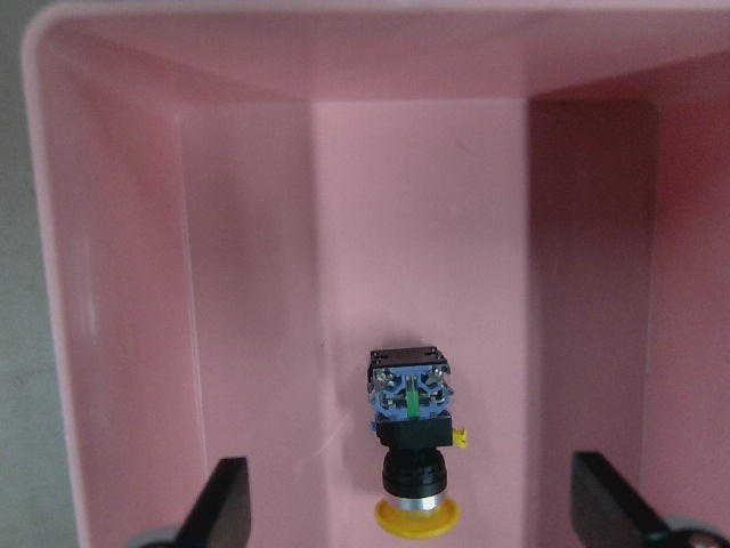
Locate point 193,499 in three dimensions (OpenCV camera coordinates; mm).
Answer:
(-79, 103, 242)

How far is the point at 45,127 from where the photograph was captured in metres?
0.140

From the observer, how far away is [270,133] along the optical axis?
9.23 inches

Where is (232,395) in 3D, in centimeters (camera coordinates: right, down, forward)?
(-6.3, 5.6, 25.0)

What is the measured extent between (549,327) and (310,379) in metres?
0.116

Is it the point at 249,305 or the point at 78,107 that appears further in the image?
the point at 249,305

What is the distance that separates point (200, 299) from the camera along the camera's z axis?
0.795 ft

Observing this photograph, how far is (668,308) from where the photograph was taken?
24.5 cm

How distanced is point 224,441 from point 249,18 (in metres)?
0.189

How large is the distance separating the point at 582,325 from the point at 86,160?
21.7cm

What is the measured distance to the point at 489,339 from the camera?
0.825ft

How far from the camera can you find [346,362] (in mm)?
250

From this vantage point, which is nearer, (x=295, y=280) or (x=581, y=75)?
(x=581, y=75)

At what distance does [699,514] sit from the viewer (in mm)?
232

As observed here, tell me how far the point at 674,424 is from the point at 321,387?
165 millimetres

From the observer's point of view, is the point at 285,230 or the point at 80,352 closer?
the point at 80,352

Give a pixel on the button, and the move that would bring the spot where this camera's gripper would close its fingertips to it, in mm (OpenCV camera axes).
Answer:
[413,444], offset (8, 14, 65)

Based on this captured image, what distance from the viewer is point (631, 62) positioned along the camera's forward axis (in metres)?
0.192
